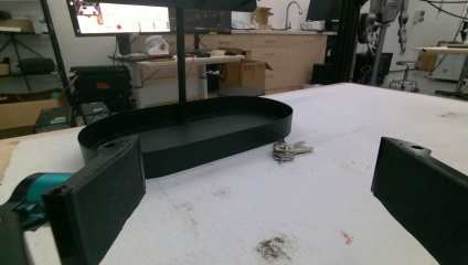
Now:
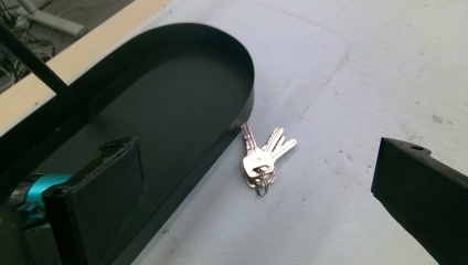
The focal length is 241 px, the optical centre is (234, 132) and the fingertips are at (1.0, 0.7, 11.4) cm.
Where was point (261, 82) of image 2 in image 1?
[296, 128]
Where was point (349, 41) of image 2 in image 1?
[364, 124]
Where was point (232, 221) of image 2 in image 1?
[257, 168]
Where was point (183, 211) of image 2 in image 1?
[226, 160]
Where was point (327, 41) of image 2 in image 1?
[348, 122]
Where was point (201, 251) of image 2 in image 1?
[230, 175]
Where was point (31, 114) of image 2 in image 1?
[161, 106]
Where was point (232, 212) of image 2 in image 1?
[259, 166]
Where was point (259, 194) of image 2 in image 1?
[280, 163]
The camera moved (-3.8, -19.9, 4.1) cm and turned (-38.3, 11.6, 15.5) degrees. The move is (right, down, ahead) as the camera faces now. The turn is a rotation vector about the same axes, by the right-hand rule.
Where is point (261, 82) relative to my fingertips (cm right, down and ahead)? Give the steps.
Match in image 1: (296, 128)
Lens distortion: small
Without the rotation = (296, 128) rotated by (38.3, -11.6, -15.5) degrees = (225, -76)
Parallax in y = -76 - 82 = -158 px
Pixels from centre = -76 - 132 = -208 px
Depth = (focal length * move down - pixels from centre * move ahead) / parallax = (241 * (-19.9) - (-208) * 4.1) / (-158) = (-4795.9 - (-852.8)) / (-158) = -3943.1 / (-158) = 25.0 cm
Right of the camera = (x - centre x) * depth / focal length = (261 - 234) * 25.0 / 241 = 2.8 cm
Down from the camera = (y - centre y) * depth / focal length = (82 - 132) * 25.0 / 241 = -5.2 cm
Offset = (right, down, depth) - fingertips = (2.8, -5.2, 25.0) - (1.0, 0.7, 11.4) = (1.8, -5.9, 13.6) cm
Is that point where the fingertips would close? no
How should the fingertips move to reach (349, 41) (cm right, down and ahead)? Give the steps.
Match in image 1: (364, 124)
Lens distortion: small
Without the rotation = (364, 124) rotated by (38.3, -11.6, -15.5) degrees = (304, -101)
Parallax in y = -101 - 41 = -142 px
Pixels from centre = -101 - 132 = -233 px
Depth = (focal length * move down - pixels from centre * move ahead) / parallax = (241 * (-19.9) - (-233) * 4.1) / (-142) = (-4795.9 - (-955.3)) / (-142) = -3840.6 / (-142) = 27.0 cm
Right of the camera: about 13.1 cm
Down from the camera: about -10.3 cm
Offset = (right, down, depth) - fingertips = (13.1, -10.3, 27.0) - (1.0, 0.7, 11.4) = (12.1, -11.0, 15.6) cm
Is that point where the fingertips would close? no
